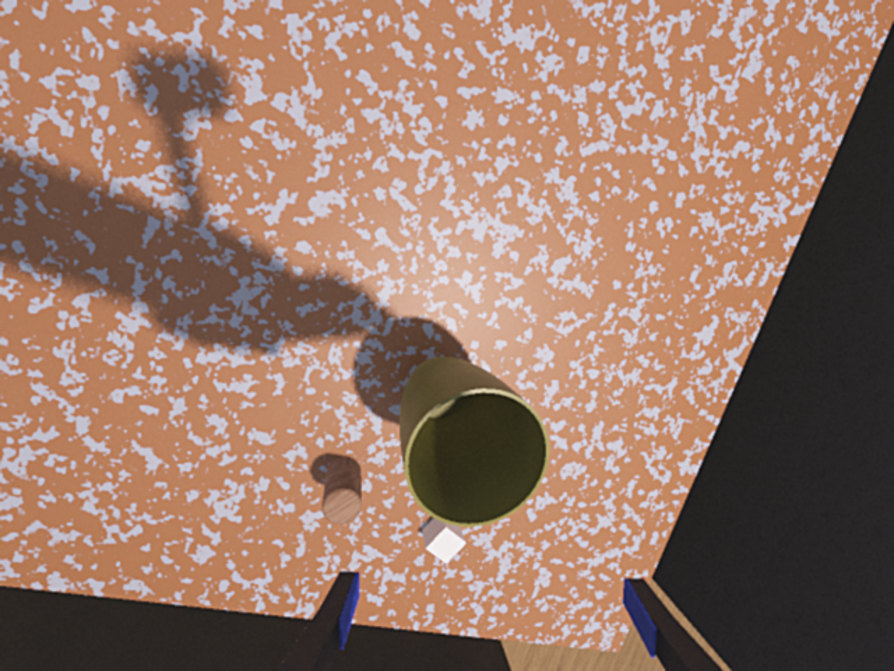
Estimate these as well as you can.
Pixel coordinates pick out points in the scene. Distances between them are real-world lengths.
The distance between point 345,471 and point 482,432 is 13 centimetres.
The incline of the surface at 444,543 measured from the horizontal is 1°.
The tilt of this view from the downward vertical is 17°.
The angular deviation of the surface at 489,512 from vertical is 1°.
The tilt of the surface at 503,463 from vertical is 3°.
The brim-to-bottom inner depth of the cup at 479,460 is 14 centimetres.
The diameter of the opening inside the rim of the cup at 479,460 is 9 centimetres.
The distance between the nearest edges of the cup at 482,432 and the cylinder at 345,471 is 6 centimetres.
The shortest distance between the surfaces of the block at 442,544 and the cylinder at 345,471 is 9 centimetres.
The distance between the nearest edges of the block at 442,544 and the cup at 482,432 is 9 centimetres.
